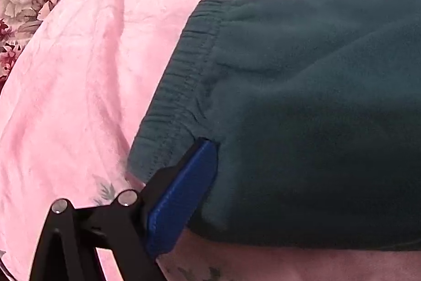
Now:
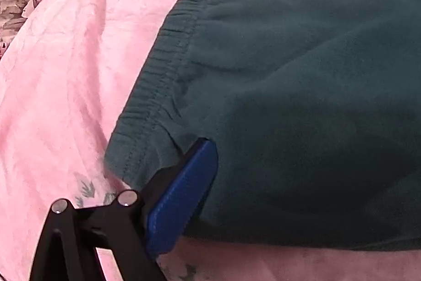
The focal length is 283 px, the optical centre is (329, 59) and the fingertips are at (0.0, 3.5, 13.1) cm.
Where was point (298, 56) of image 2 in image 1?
[324, 57]
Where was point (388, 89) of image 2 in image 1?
[416, 90]
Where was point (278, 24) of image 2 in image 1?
[303, 25]
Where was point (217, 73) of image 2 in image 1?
[243, 74]
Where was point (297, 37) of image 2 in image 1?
[322, 37]
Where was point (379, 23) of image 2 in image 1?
[403, 24]
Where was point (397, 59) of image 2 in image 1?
out of view
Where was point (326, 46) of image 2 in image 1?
[352, 46]
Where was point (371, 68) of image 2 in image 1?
[397, 69]
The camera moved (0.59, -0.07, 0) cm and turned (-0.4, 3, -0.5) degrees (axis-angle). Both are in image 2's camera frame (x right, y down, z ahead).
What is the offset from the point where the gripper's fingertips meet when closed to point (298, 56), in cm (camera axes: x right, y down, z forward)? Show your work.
In image 1: (324, 57)
Lens distortion: too large to triangulate
Depth ≈ 14.1 cm
Right of the camera = (x - centre x) × depth / focal length = (298 - 329) × 14.1 / 283 = -1.5 cm
Down from the camera = (y - centre y) × depth / focal length = (56 - 59) × 14.1 / 283 = -0.1 cm
Offset = (right, down, depth) - fingertips = (-1.5, -0.1, 14.1) - (0.0, 3.5, 13.1) = (-1.5, -3.6, 1.0) cm
Between the fingers? no
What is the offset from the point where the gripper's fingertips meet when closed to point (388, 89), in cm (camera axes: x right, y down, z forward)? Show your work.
In image 1: (416, 90)
Lens distortion: too large to triangulate
Depth ≈ 13.6 cm
Right of the camera = (x - centre x) × depth / focal length = (388 - 329) × 13.6 / 283 = 2.8 cm
Down from the camera = (y - centre y) × depth / focal length = (89 - 59) × 13.6 / 283 = 1.4 cm
Offset = (right, down, depth) - fingertips = (2.8, 1.4, 13.6) - (0.0, 3.5, 13.1) = (2.8, -2.1, 0.5) cm
Between the fingers? maybe
